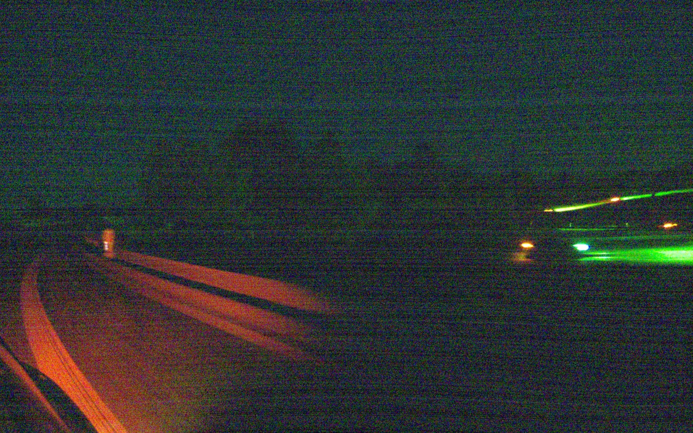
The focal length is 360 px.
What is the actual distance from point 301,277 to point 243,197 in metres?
5.70

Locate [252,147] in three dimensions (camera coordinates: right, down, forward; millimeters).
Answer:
(-6774, -5019, 27449)

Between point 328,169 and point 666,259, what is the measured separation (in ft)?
80.0

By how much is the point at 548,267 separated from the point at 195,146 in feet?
80.4

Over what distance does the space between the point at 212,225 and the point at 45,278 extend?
9.67 meters

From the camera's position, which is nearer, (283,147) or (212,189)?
(212,189)

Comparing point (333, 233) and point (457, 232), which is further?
point (333, 233)

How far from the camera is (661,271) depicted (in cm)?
2190

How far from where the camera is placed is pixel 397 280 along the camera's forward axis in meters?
21.9

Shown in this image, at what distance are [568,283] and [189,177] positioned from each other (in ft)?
67.1

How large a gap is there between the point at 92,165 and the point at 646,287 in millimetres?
21526

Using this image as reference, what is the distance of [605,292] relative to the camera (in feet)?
52.5

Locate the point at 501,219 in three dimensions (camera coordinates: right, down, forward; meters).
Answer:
(6.37, 0.16, 14.33)

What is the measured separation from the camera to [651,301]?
13.7 metres

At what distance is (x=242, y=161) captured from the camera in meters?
28.0

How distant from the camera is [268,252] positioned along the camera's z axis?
25439 mm

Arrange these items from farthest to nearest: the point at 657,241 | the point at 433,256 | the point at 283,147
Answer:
the point at 657,241, the point at 283,147, the point at 433,256

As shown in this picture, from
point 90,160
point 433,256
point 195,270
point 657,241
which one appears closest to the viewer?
point 90,160

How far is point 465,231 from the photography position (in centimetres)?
1391

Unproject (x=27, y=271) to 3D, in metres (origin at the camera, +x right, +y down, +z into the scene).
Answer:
(-9.36, 1.64, 10.74)

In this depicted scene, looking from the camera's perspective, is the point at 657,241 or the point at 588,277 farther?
the point at 657,241

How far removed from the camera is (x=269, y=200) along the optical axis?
109 feet

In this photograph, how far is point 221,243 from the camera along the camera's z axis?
1979 cm
